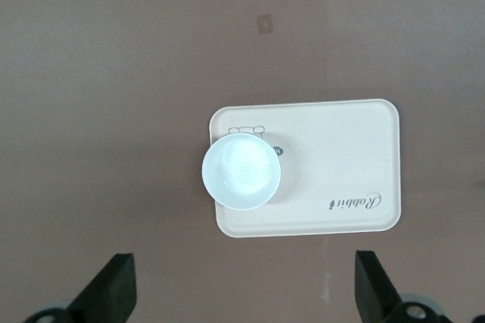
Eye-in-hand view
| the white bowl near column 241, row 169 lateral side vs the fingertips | left |
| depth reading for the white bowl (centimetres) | 60.2 |
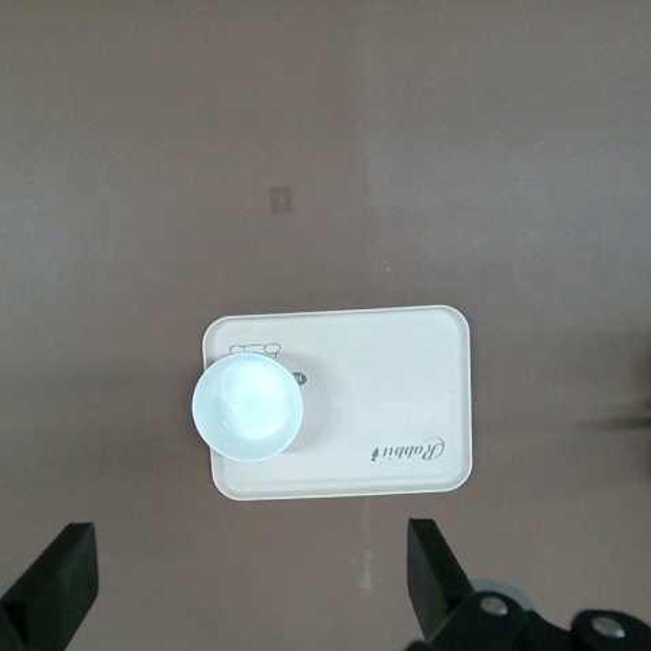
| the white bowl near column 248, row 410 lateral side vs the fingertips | left |
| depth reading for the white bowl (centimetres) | 60.5 |
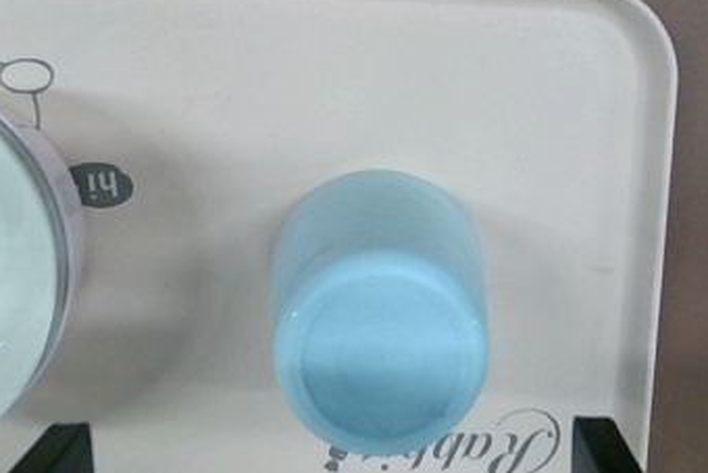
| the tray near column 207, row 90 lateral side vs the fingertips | left |
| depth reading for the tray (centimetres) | 28.1 |
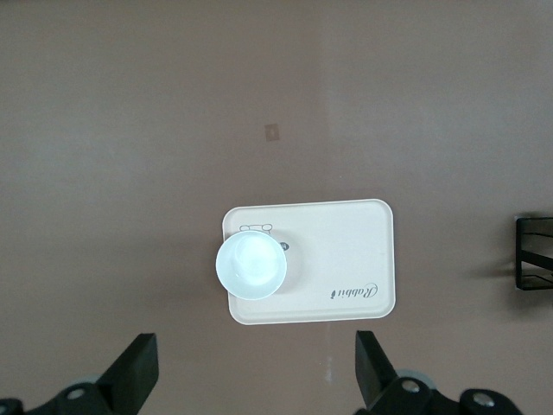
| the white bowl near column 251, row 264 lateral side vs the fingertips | left |
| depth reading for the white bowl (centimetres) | 60.4 |
